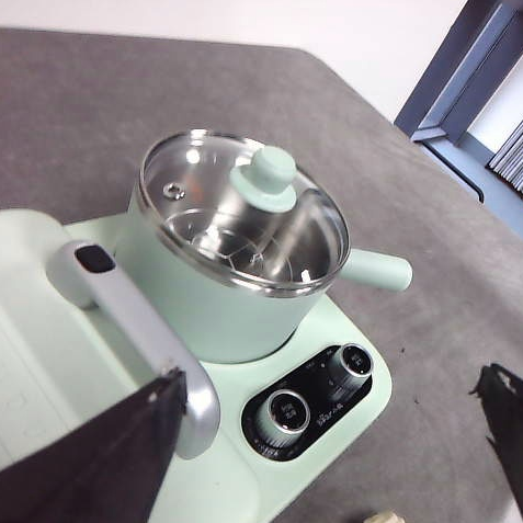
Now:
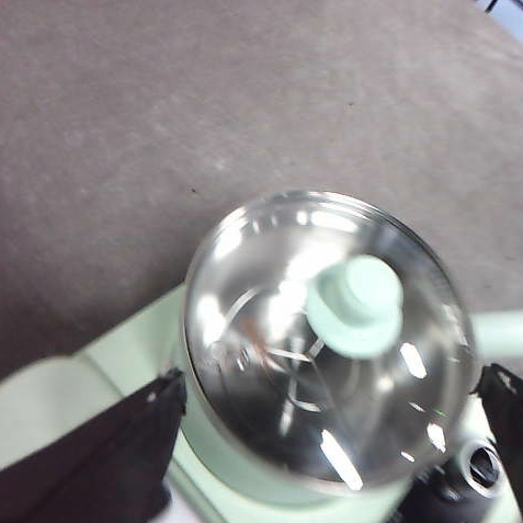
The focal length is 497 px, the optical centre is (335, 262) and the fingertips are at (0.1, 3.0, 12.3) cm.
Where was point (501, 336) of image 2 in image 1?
[368, 265]
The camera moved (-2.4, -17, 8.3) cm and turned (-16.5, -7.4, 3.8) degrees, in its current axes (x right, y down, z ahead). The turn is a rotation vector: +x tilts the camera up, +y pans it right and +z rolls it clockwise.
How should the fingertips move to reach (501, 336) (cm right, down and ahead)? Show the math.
Same point in image 1: (368, 265)
Lens distortion: small
Corrected for the turn = (368, 265) rotated by (16.5, 7.4, -3.8) degrees = (432, 112)
Shift in y = 112 - 336 = -224 px
Pixels from centre = 112 - 262 = -150 px
Depth = (focal length * move down - pixels from centre * move ahead) / shift = (497 * (-17) - (-150) * 8.3) / (-224) = (-8449 - (-1245)) / (-224) = -7204 / (-224) = 32.2 cm
Right of the camera = (x - centre x) * depth / focal length = (501 - 335) * 32.2 / 497 = 10.8 cm
Down from the camera = (y - centre y) * depth / focal length = (336 - 262) * 32.2 / 497 = 4.8 cm
From the fingertips = (right, down, depth) - fingertips = (10.8, 4.8, 32.2) - (0.1, 3.0, 12.3) = (10.7, 1.8, 19.9) cm
Between the fingers? no
